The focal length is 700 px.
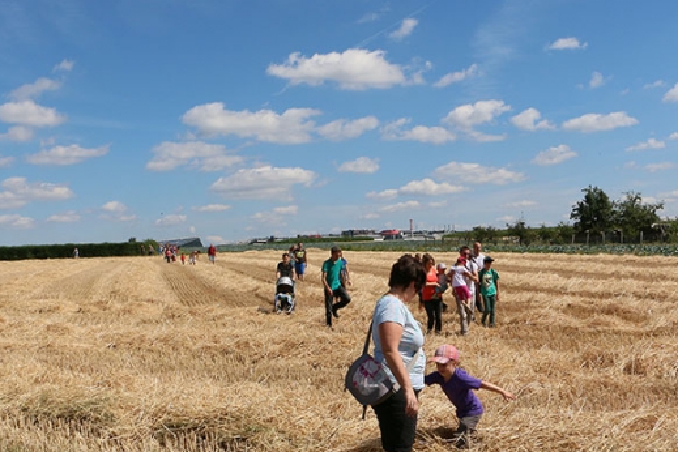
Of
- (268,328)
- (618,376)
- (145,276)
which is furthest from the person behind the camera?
(145,276)

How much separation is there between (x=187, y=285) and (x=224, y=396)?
2393 centimetres

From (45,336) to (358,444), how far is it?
32.2ft

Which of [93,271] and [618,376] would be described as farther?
[93,271]

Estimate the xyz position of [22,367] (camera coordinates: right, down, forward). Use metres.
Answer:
(-4.30, 1.93, 9.30)

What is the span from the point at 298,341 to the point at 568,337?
4.72 metres

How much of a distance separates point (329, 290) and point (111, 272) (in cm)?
3234

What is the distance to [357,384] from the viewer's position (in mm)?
4194

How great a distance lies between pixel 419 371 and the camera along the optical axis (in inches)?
180

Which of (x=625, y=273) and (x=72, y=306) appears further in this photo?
(x=625, y=273)

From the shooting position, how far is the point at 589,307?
52.5ft

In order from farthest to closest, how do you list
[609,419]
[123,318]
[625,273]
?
[625,273] > [123,318] > [609,419]

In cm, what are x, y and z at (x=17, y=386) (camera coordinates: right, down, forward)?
(-377, 188, 802)

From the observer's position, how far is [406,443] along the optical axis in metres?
4.21

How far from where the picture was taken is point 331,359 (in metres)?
10.4

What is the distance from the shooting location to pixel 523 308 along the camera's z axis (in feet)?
55.7

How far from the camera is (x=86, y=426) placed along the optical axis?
6514mm

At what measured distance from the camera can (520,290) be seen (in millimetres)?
22645

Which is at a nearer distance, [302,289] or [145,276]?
[302,289]

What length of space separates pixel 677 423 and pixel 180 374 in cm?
630

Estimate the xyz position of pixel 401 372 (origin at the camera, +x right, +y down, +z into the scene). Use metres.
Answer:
(0.36, 0.86, 4.09)

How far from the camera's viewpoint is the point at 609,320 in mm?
13851

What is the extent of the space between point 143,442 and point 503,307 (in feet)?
42.9
